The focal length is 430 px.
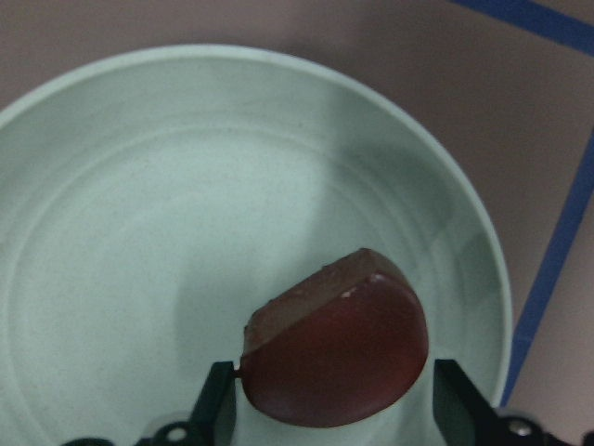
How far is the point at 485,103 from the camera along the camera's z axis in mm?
159

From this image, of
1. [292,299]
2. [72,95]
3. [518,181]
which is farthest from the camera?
[518,181]

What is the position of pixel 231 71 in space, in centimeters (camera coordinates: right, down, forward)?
(-2.0, -4.4, 12.6)

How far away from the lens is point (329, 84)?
0.418 feet

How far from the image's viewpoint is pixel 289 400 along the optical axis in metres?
0.13

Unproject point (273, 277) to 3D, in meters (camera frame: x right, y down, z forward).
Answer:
(-0.010, 0.020, 0.159)

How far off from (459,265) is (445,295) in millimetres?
14

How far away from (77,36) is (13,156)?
0.147 ft

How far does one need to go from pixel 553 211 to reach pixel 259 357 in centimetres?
12.8

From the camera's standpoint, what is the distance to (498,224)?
0.17m

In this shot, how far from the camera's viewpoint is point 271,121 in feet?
0.47

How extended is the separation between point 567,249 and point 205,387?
15.0 centimetres

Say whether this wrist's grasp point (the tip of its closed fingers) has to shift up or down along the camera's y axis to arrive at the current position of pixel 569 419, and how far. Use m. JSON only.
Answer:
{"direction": "down", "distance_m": 0.030}

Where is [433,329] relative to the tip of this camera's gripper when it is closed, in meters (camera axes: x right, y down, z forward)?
(0.039, -0.017, 0.004)

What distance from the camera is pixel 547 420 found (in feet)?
0.62

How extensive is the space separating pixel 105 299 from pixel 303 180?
0.08 metres

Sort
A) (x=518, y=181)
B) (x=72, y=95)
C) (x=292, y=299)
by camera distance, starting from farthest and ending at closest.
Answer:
1. (x=518, y=181)
2. (x=292, y=299)
3. (x=72, y=95)

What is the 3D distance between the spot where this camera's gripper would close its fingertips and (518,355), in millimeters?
83

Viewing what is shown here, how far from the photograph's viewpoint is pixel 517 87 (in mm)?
159

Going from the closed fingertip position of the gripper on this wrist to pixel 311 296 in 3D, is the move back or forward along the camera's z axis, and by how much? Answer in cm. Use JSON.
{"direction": "back", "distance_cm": 2.3}

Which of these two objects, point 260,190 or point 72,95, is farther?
point 260,190

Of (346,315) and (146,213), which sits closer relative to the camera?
(346,315)

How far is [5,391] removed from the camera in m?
0.15

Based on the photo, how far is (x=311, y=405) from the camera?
0.13 meters

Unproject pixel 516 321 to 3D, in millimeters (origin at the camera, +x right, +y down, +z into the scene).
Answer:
(90, 42, 179)

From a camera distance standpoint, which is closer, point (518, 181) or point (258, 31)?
point (258, 31)
